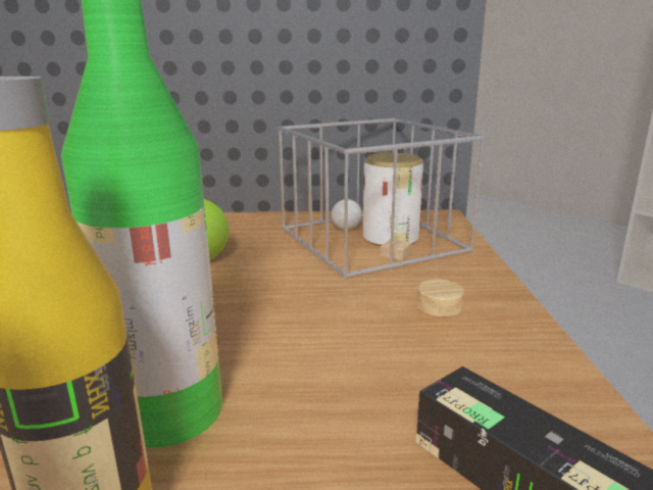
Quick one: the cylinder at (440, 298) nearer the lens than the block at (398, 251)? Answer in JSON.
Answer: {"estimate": true}
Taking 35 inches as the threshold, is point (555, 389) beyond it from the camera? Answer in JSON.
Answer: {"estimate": false}
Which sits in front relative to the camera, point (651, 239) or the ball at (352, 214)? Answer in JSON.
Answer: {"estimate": "ball at (352, 214)"}
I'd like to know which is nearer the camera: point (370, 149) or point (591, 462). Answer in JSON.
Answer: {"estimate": "point (591, 462)"}
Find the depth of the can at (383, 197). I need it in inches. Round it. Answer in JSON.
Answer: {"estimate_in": 25}
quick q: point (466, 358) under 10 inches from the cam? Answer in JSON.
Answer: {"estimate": false}
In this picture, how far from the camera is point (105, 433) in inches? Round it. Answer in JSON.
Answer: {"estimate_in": 9}
